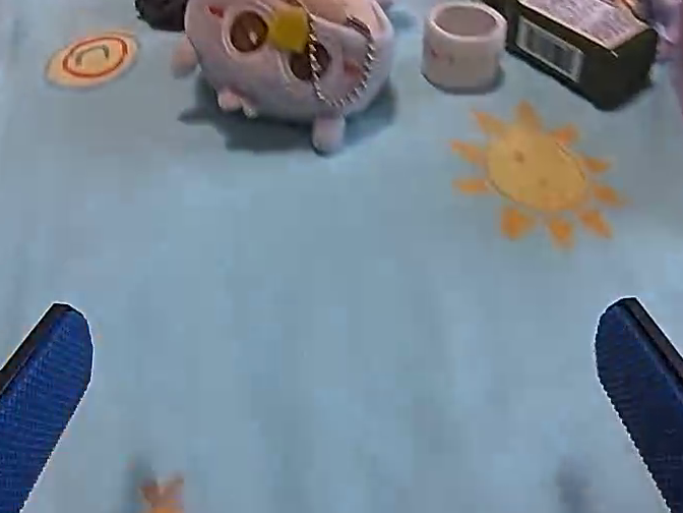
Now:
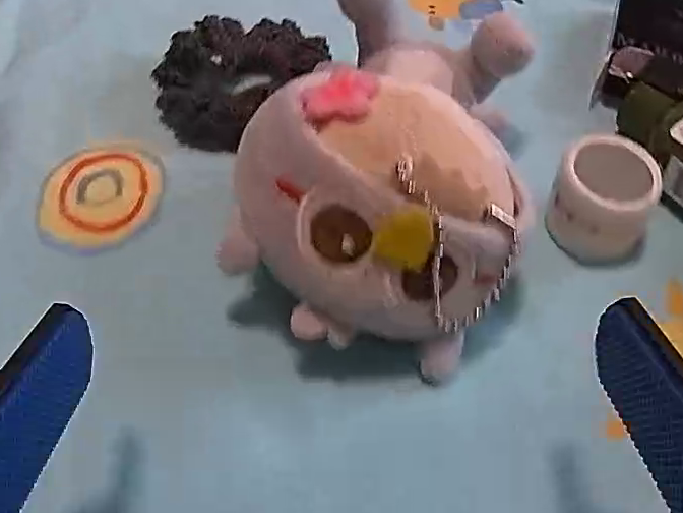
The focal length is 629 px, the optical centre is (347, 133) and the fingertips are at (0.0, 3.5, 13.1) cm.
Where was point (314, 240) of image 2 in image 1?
[232, 39]
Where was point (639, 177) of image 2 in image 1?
[485, 23]
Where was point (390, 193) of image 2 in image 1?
[279, 3]
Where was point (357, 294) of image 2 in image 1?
[260, 73]
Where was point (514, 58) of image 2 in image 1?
out of view
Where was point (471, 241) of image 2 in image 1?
[337, 36]
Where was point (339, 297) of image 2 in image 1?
[249, 78]
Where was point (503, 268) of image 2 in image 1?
[365, 62]
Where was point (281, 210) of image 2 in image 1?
[211, 23]
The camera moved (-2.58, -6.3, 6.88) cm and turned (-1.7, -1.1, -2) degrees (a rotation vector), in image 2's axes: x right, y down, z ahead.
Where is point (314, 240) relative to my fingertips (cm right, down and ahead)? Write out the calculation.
In image 1: (232, 39)
Lens distortion: small
Corrected for the turn = (232, 39) rotated by (1.7, 1.1, 2) degrees = (248, 16)
Disparity in y = 16 − 240 = -224 px
Pixels from centre = 16 − 133 = -117 px
Depth = (focal length × move down − pixels from centre × move ahead) / disparity = (629 × (-6.3) − (-117) × 6.88) / (-224) = (-3962.7 − (-804.96)) / (-224) = -3157.74 / (-224) = 14.1 cm
Right of the camera = (x − centre x) × depth / focal length = (314 − 347) × 14.1 / 629 = -0.7 cm
Down from the camera = (y − centre y) × depth / focal length = (240 − 133) × 14.1 / 629 = 2.4 cm
Offset = (right, down, depth) − fingertips = (-0.7, 2.4, 14.1) − (0.0, 3.5, 13.1) = (-0.7, -1.1, 1.0) cm
Between the fingers? maybe
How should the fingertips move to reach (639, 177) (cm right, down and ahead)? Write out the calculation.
In image 1: (485, 23)
Lens distortion: large, but it has little effect on this depth
Corrected for the turn = (485, 23) rotated by (1.7, 1.1, 2) degrees = (503, 8)
Disparity in y = 8 − 177 = -169 px
Pixels from centre = 8 − 133 = -125 px
Depth = (focal length × move down − pixels from centre × move ahead) / disparity = (629 × (-6.3) − (-125) × 6.88) / (-169) = (-3962.7 − (-860)) / (-169) = -3102.7 / (-169) = 18.4 cm
Right of the camera ≈ 9.3 cm
Down from the camera ≈ 1.4 cm
Offset = (right, down, depth) − fingertips = (9.3, 1.4, 18.4) − (0.0, 3.5, 13.1) = (9.3, -2.1, 5.3) cm
Between the fingers? no
